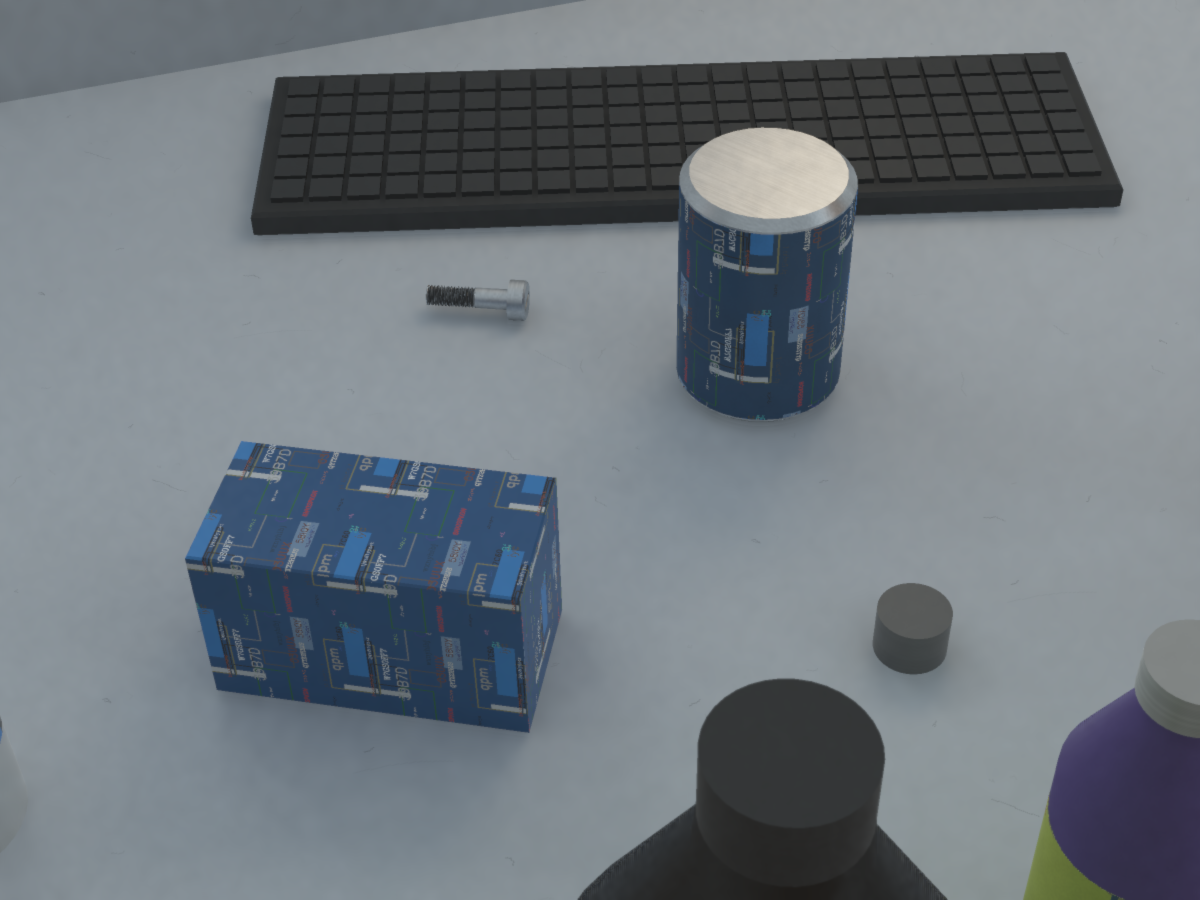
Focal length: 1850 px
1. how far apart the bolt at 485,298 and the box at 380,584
0.247 meters
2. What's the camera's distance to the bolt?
0.865 meters
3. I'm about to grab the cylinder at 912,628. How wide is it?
0.028 meters
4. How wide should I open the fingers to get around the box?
0.095 meters
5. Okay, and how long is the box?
0.145 meters
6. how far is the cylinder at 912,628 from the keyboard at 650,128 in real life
0.362 meters
